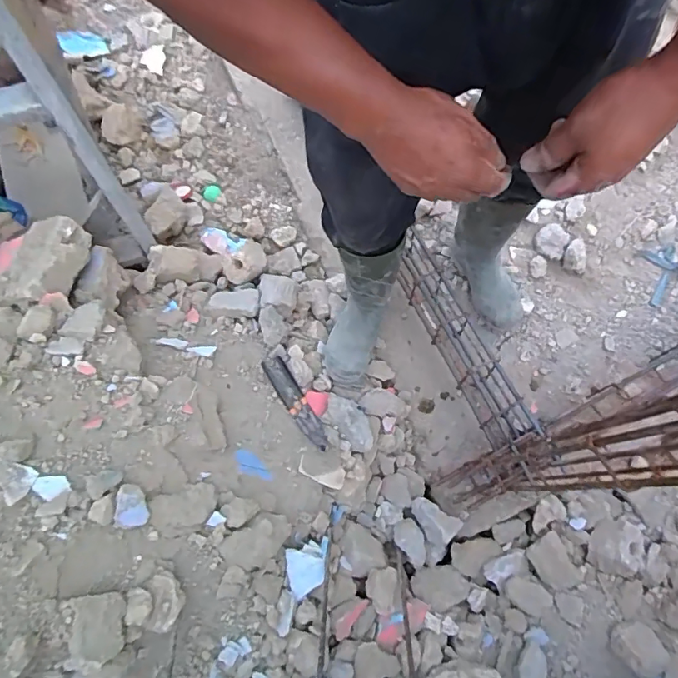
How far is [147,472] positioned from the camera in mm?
769

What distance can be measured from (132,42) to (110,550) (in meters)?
1.456

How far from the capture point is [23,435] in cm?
71.0

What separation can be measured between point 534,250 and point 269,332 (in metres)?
0.658

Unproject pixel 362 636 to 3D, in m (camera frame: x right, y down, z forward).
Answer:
(0.044, 0.549, 0.900)

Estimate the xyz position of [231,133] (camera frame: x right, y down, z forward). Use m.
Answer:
(-0.305, -0.581, 1.380)

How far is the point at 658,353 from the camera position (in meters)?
1.101

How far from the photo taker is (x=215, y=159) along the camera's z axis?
1360mm

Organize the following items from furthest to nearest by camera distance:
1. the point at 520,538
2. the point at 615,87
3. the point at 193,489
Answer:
the point at 520,538
the point at 193,489
the point at 615,87

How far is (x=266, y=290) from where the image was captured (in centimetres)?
109.8

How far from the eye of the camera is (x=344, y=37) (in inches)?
14.24

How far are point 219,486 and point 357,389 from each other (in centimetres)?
36.5

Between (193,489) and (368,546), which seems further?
(368,546)

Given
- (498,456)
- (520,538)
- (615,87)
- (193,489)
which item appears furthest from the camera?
(520,538)

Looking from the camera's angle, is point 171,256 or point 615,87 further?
point 171,256

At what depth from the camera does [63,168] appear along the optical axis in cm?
118.1

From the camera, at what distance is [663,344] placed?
1109 mm

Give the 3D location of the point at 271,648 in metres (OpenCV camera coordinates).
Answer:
(-0.109, 0.503, 0.793)

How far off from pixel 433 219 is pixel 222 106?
2.313 ft

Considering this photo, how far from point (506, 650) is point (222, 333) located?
85.5 cm

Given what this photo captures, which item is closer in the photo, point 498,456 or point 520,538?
point 498,456

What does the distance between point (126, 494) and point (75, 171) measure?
864mm

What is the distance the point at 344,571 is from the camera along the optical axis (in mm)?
911
